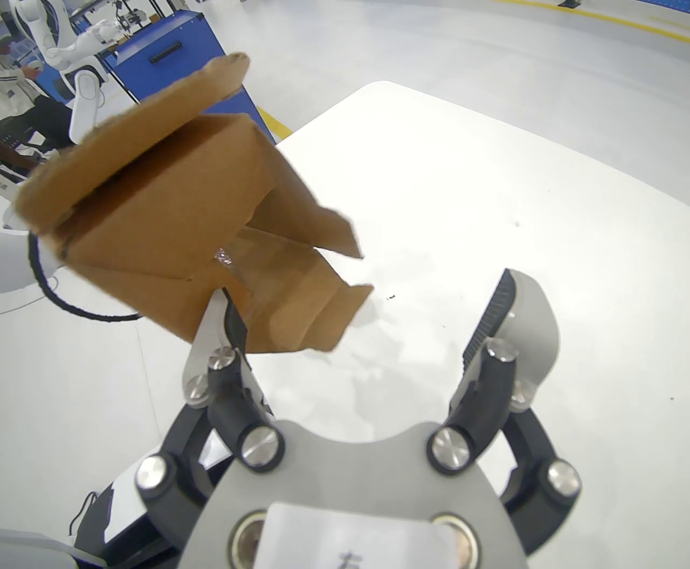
Query: What distance is the surface at 253,79 from the camera at? (Unit: feet) A rough figure will do. Spell it out.
Result: nine feet
Query: Report the depth value at the surface at 464,89. (Unit: feet) A rough figure will do. Spell it out.
Result: six feet
Query: Is the surface at 471,104 in excess of 10 feet from the lens? Return a boolean.
Result: false
Query: Checking: how far is the surface at 467,43 from my camera right now? (Unit: feet) A rough figure will do. Spell it out.
Result: seven feet
Query: What's the spatial distance between the surface at 467,43 and the surface at 464,89? (Unit: feet) A rough figure will do. Spell it out.
Result: two feet
Query: please estimate depth for the surface at 564,95
(Unit: feet) A rough figure will do. Spell it out.
Result: five feet
Query: Measure the surface at 590,175 to the surface at 253,79, straight line. (Unit: feet) A rough figure will do. Spell it out.
Result: eleven feet
Query: depth check: the surface at 570,473 beyond the surface at 590,175? Return a boolean.
Result: false
